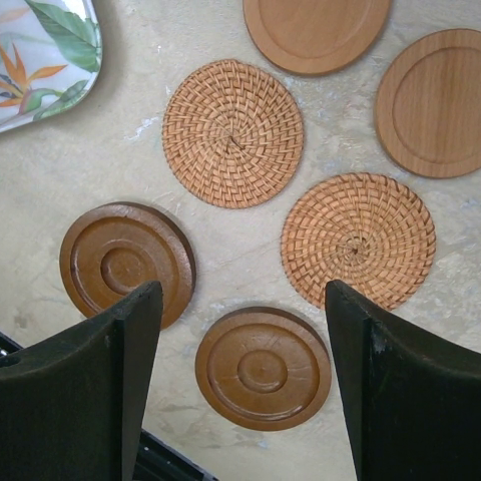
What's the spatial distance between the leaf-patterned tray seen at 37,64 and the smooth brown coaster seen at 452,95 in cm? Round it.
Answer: 28 centimetres.
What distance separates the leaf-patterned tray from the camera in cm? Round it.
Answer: 28 centimetres.
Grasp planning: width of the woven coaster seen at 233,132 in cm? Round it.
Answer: 10 centimetres.
